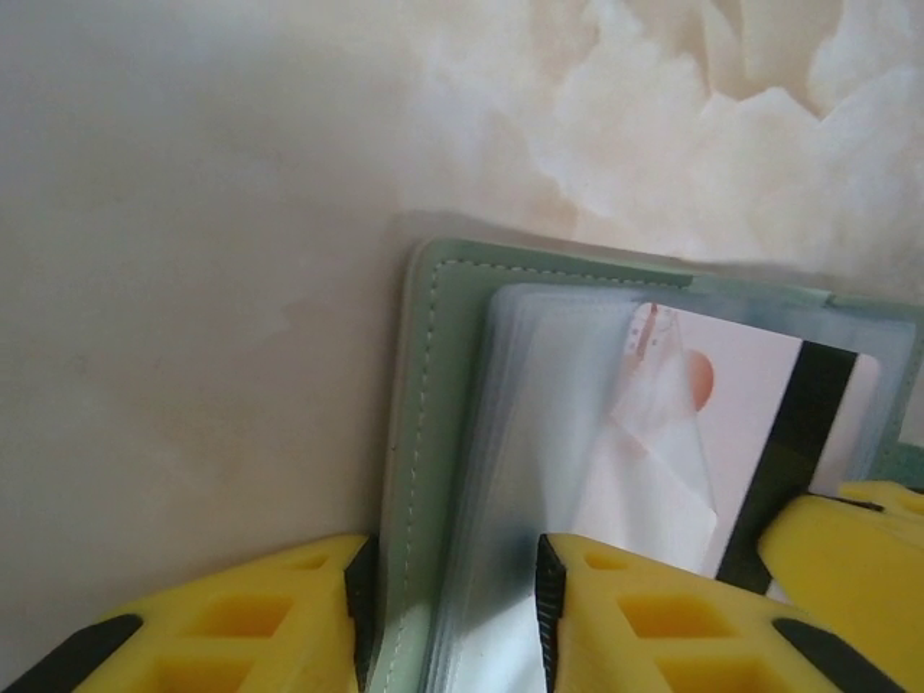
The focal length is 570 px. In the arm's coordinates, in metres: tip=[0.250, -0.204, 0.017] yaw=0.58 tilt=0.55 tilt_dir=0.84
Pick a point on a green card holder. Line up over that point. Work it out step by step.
Green card holder: at (435, 432)
Where the gripper would land: (457, 558)
Offset right in the image ≈ -0.003 m
Offset up in the image ≈ 0.023 m
Image right, in the arm's axes = (cos(yaw), sin(yaw)) = (cos(0.58), sin(0.58)) = (0.836, 0.548)
Image up, in the arm's axes = (-sin(yaw), cos(yaw)) = (-0.548, 0.836)
Move = offset right · image right + offset up · image up = -0.003 · (0.836, 0.548) + 0.023 · (-0.548, 0.836) = (-0.015, 0.018) m
Target = tip + move = (0.250, -0.204) + (-0.015, 0.018) = (0.235, -0.186) m
Distance to move = √((-0.015)² + 0.018²) = 0.023 m
Lined up to begin with (within 0.02 m)? 0.023 ≥ 0.02, so no
